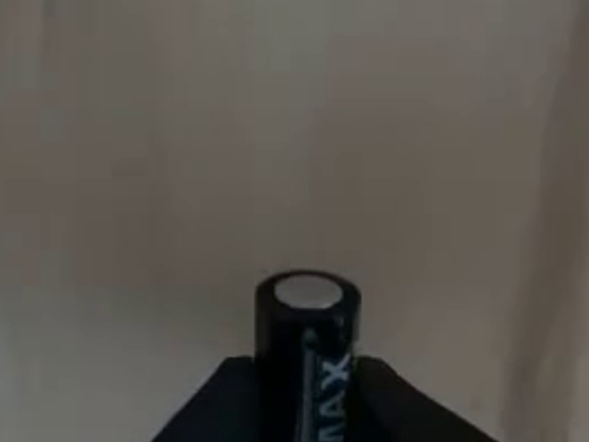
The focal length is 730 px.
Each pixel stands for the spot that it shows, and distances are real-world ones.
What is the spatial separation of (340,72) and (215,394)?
0.049 metres

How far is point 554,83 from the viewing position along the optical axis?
111mm

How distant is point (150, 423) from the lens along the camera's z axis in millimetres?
118

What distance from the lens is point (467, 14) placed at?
0.106 metres

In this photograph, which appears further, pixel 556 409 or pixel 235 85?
pixel 556 409

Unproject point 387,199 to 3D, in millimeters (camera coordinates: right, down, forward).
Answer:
(14, -3, 112)

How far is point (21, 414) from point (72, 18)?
0.063 meters

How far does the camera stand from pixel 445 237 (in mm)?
116

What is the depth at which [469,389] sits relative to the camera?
0.125 metres

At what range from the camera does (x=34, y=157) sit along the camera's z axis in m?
0.102

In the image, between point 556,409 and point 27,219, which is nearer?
point 27,219

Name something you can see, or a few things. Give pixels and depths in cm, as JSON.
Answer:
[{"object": "battery", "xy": [306, 425], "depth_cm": 9.1}]

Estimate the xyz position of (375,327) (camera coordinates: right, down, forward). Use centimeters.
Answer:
(1.3, 1.7, 11.9)

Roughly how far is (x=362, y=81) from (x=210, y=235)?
32 mm

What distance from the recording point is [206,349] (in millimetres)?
115

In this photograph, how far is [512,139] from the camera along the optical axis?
0.370ft

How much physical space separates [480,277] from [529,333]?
0.046 feet
